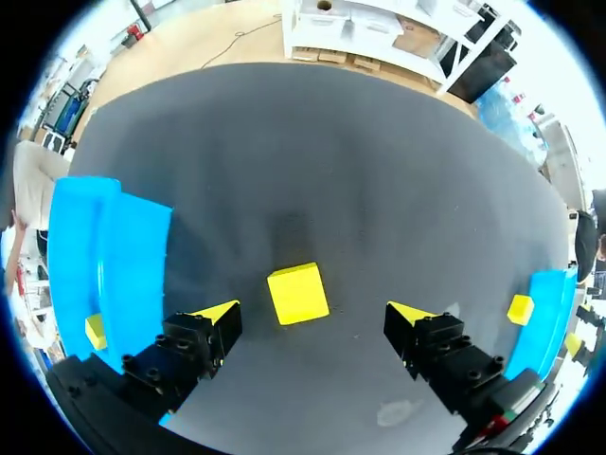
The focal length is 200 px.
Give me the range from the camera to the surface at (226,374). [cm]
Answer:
12.9cm
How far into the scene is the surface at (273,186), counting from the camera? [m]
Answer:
0.142m
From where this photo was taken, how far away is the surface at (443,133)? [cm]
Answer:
15.5cm
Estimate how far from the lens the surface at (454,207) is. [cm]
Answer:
14.9cm
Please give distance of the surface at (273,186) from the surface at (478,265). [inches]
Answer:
8.2in
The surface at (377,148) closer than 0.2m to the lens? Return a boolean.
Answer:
true
